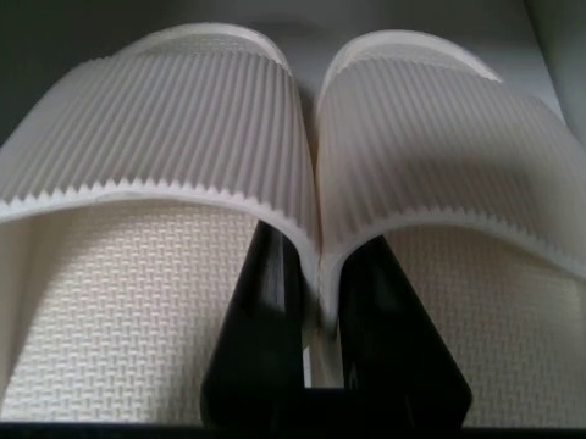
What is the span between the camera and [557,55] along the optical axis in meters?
0.209

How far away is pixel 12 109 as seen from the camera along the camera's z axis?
0.682 ft

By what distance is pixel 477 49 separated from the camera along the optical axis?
8.76 inches

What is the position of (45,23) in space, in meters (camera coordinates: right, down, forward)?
(-0.146, -0.116, 0.230)

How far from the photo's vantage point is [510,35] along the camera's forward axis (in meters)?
0.227

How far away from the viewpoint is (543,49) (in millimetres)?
220

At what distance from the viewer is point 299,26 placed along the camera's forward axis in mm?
232

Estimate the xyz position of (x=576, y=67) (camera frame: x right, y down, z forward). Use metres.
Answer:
(0.138, -0.074, 0.194)

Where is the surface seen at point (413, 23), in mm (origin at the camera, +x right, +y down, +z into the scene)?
(69, -114, 230)

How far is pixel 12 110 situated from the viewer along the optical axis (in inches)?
8.18

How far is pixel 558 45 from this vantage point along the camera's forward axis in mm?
208

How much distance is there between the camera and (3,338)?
117 mm
